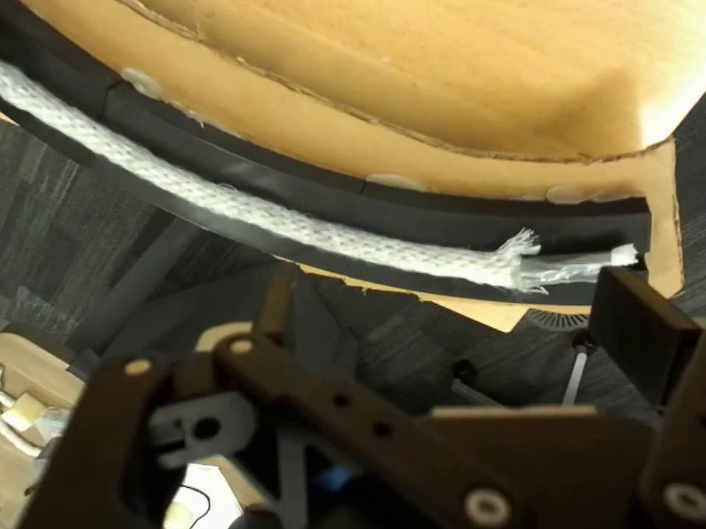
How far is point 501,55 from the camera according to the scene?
0.337m

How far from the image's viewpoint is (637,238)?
313 mm

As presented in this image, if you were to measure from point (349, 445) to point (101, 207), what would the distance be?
5.851 ft

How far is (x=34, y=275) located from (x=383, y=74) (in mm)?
1975

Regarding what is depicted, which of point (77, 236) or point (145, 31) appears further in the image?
point (77, 236)

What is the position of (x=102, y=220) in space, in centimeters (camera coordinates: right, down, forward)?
(-78.4, -14.0, 170.4)

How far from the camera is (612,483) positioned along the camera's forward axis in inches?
3.12

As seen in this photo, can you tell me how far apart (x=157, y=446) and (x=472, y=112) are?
333mm

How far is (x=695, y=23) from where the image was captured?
30.1 cm

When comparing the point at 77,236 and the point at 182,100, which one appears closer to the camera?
the point at 182,100

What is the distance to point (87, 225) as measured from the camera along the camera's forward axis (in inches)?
68.52

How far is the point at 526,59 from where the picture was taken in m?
0.333

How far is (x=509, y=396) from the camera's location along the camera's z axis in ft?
5.678

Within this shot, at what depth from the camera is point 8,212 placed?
1.811m

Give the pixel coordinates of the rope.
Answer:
(241, 207)

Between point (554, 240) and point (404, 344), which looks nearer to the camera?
point (554, 240)

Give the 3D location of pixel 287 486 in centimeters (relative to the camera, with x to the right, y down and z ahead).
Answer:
(-1.2, 4.2, 10.2)

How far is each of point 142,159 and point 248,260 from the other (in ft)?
4.020
